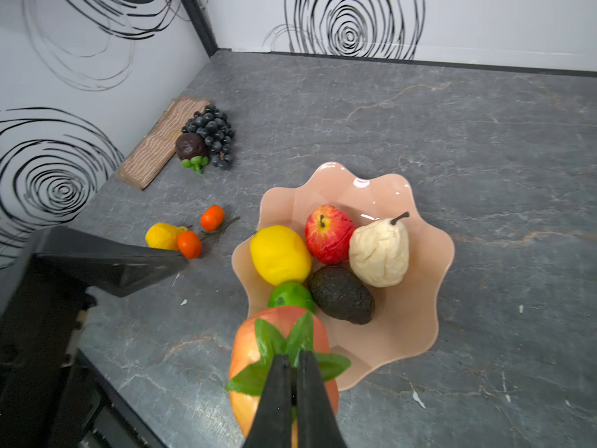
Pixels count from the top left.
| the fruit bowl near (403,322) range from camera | 275 mm. |
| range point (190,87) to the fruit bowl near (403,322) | 713 mm. |
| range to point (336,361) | 105 mm. |
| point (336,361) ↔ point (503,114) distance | 485 mm. |
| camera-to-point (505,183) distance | 358 mm. |
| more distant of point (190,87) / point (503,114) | Point (190,87). |
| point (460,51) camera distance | 493 mm. |
